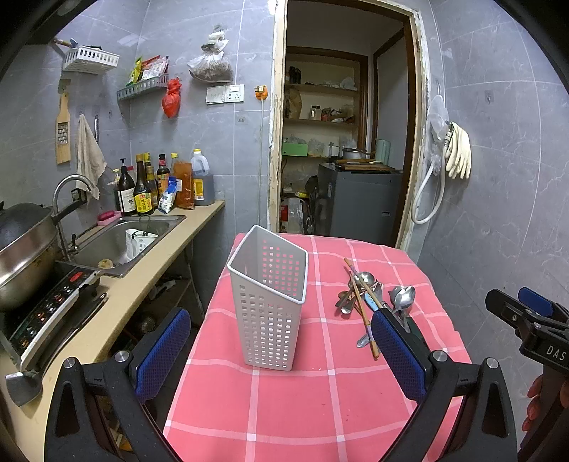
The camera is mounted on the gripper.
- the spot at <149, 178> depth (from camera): 82.4 centimetres.
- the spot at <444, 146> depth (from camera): 67.0 centimetres.
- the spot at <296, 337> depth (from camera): 23.5 centimetres.
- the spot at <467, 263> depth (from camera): 66.8 centimetres.
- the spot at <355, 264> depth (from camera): 53.1 centimetres.
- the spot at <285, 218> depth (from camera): 191.1 centimetres.
